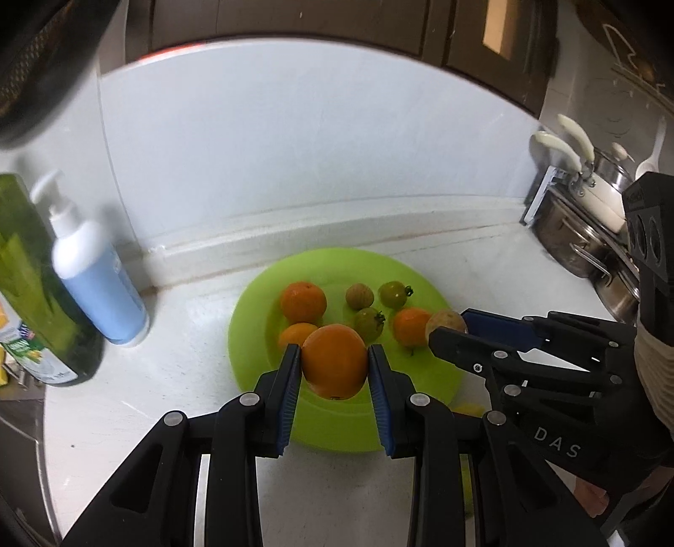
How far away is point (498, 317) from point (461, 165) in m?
0.297

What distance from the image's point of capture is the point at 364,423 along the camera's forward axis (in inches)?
7.09

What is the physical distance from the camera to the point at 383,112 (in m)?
0.233

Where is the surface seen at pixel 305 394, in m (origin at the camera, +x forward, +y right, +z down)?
(0.197, -0.023, 0.089)

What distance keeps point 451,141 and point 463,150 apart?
0.034 metres

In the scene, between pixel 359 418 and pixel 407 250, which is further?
pixel 407 250

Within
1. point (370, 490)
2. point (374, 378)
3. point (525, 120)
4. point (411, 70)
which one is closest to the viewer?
point (374, 378)

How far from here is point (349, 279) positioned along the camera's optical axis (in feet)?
0.954

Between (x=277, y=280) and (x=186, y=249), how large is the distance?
0.362 feet

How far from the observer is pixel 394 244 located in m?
0.360

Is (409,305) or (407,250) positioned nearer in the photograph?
(409,305)

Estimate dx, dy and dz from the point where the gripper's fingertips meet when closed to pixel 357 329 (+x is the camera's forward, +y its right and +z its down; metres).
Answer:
(0.101, 0.022, 0.004)

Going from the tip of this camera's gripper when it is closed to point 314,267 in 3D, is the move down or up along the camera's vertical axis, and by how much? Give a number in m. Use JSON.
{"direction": "up", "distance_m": 0.055}

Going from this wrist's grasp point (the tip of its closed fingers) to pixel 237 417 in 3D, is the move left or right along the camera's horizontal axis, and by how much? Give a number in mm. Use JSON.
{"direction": "left", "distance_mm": 29}

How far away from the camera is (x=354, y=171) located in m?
0.280

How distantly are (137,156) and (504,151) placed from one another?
0.521m

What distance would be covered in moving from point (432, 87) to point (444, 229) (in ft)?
0.772

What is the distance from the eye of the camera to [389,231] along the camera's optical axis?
0.353m

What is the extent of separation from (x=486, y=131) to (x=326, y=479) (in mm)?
472

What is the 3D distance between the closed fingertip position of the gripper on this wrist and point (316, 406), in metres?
0.086

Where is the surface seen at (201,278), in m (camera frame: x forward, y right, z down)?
(0.280, -0.158, -0.009)

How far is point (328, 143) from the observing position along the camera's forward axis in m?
0.244

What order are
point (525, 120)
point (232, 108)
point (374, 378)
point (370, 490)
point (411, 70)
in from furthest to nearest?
point (525, 120) → point (411, 70) → point (232, 108) → point (370, 490) → point (374, 378)

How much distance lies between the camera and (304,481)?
0.505 ft

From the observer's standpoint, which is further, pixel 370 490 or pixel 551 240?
pixel 551 240

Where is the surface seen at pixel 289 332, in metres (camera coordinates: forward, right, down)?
(0.207, -0.036, 0.038)

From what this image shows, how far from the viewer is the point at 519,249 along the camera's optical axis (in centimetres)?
40.8
